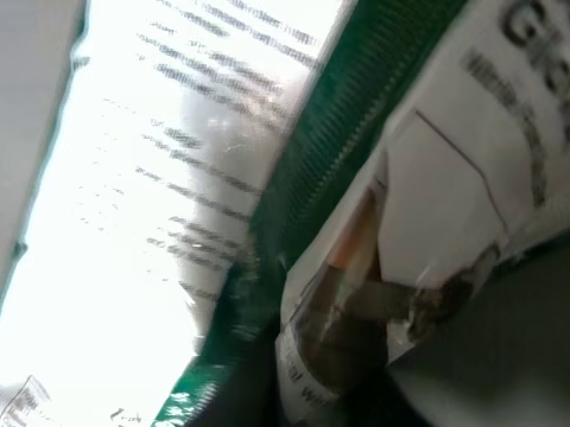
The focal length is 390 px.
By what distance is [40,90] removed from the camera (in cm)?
13.1

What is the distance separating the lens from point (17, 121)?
0.135 meters

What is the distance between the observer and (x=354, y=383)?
0.068 metres

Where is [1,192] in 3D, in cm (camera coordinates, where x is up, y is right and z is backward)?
(0.7, -10.0, -14.1)

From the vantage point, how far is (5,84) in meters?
0.134

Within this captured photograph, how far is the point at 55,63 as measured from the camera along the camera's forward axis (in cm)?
12.9

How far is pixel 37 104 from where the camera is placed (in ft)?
0.434

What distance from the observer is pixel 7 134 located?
13.7 cm

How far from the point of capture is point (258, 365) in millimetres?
75

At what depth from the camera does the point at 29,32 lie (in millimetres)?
129
